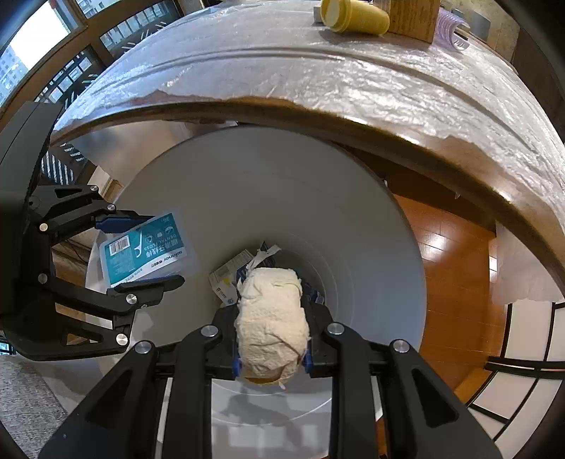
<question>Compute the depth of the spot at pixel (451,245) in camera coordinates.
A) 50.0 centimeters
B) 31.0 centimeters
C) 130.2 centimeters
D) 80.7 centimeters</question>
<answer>D</answer>
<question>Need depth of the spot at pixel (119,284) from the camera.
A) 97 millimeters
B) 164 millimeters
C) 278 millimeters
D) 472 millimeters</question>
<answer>A</answer>
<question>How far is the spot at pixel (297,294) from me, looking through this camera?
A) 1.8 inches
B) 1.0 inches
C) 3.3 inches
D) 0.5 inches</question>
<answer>C</answer>
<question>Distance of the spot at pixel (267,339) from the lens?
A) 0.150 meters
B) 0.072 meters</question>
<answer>B</answer>
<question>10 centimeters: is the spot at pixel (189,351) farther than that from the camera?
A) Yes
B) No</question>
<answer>B</answer>
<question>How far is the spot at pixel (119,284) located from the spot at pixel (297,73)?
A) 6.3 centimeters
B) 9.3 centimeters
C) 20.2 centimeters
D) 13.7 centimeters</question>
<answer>D</answer>
